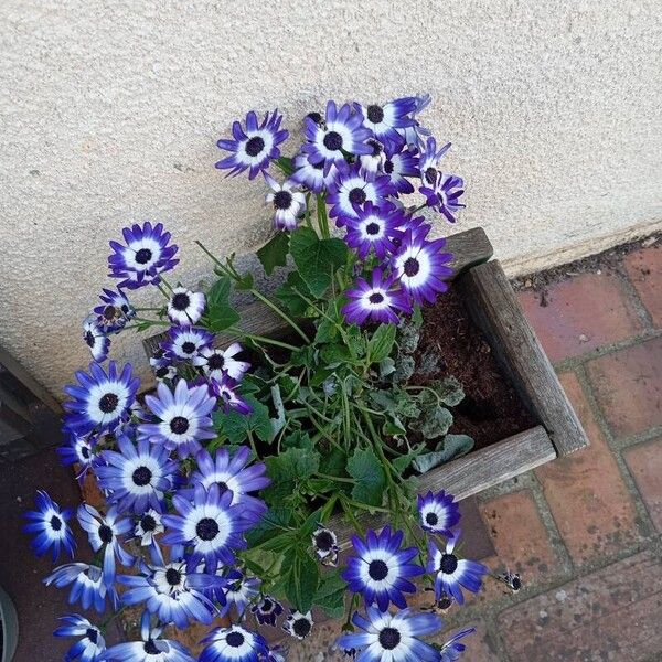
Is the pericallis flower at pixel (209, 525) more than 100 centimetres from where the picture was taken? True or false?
False.

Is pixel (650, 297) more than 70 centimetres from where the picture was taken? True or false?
True.

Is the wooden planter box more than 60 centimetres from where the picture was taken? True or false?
True.

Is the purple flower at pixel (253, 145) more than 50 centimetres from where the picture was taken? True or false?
True.

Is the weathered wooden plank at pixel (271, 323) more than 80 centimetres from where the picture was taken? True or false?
True.

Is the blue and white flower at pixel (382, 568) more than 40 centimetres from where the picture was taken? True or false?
True.

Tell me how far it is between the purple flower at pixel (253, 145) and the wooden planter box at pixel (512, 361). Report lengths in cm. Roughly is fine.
33

